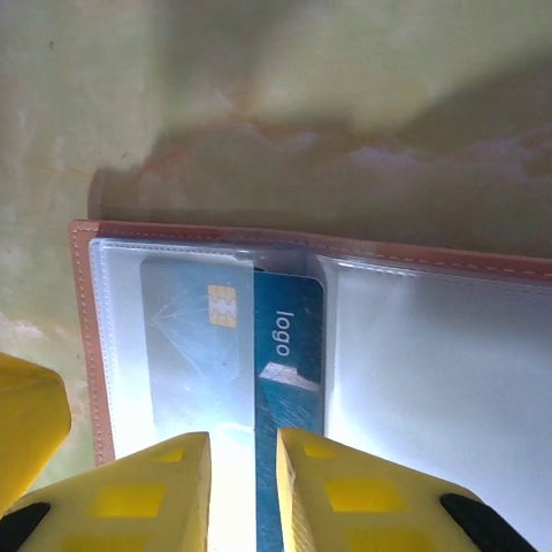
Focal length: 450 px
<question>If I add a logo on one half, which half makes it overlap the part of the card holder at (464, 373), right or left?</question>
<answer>right</answer>
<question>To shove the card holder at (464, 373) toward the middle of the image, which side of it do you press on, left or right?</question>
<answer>right</answer>
